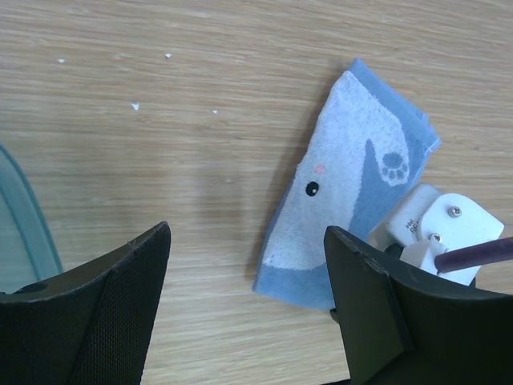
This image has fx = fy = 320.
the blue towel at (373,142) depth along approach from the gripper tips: 15.3 cm
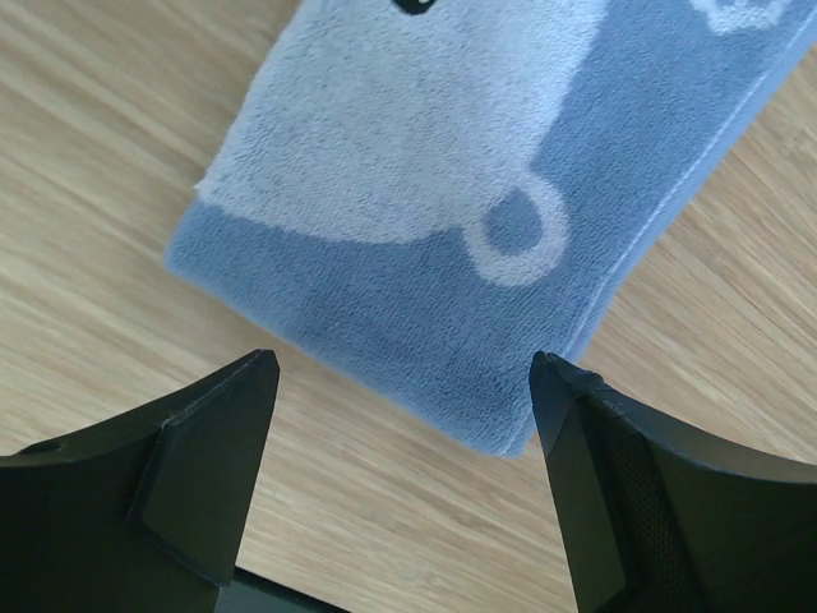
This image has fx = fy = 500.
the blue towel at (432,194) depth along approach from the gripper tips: 3.7 cm
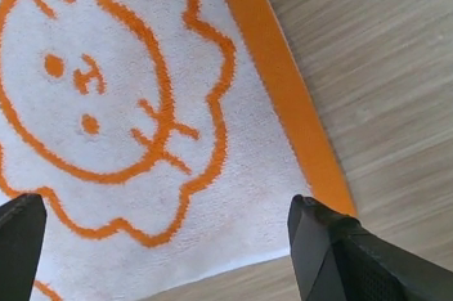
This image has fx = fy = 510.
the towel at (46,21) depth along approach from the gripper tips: 11.6 cm
